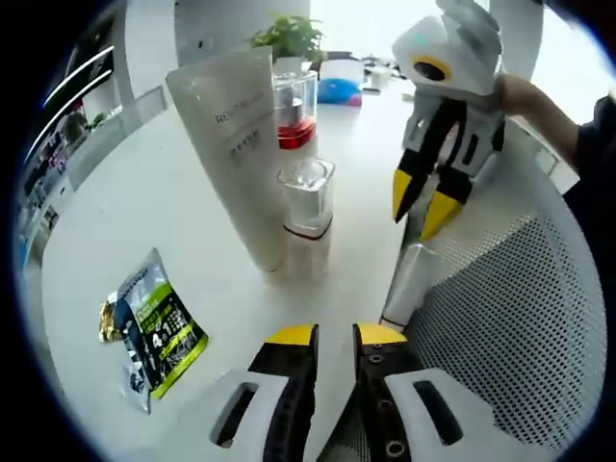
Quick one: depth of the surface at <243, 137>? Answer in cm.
7.8
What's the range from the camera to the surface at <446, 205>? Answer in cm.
13.6
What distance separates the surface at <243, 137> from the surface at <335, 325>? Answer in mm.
162
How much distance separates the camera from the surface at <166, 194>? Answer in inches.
10.2
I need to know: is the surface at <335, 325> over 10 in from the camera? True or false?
false
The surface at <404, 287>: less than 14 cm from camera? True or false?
false
